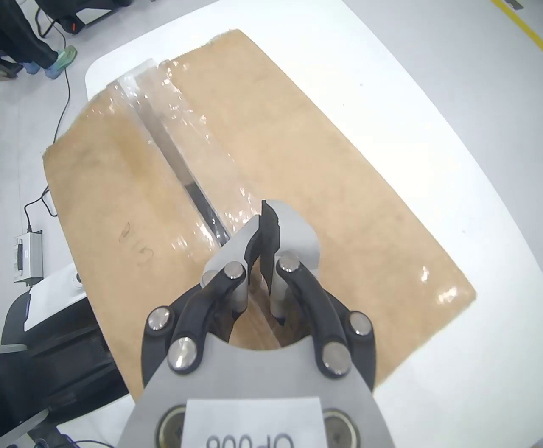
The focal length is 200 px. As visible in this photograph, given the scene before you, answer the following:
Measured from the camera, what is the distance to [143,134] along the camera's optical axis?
0.169 metres

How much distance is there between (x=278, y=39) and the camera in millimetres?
390

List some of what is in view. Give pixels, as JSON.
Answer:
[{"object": "floor", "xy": [23, 169]}]

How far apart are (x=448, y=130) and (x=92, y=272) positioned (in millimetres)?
505

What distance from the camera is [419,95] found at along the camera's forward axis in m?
0.328

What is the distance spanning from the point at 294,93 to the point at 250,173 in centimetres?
8.5

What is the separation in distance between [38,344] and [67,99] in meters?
1.489

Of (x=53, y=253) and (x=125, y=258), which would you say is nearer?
(x=125, y=258)

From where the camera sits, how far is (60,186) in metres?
0.180

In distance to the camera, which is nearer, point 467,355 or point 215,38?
point 215,38

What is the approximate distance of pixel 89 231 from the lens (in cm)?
16.5

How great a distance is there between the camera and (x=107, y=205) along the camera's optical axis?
0.165 m

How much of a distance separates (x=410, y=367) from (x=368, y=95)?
1.383ft

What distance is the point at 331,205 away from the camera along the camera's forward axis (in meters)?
0.147

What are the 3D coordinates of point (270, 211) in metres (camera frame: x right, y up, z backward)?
(0.004, 0.003, -0.106)

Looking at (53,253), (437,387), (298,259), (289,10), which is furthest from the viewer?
(53,253)

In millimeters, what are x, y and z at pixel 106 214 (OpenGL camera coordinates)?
(-126, 4, -164)

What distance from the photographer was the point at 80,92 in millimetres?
1250
